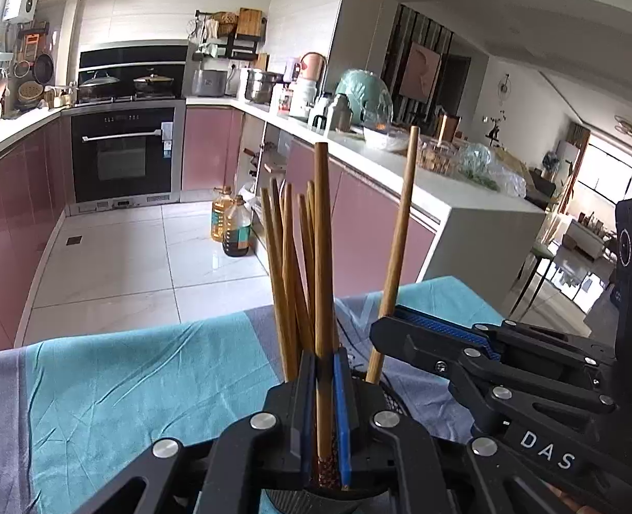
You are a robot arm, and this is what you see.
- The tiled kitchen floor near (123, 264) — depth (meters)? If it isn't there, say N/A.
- 1.48 meters.
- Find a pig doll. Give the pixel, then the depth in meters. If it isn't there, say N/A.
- N/A
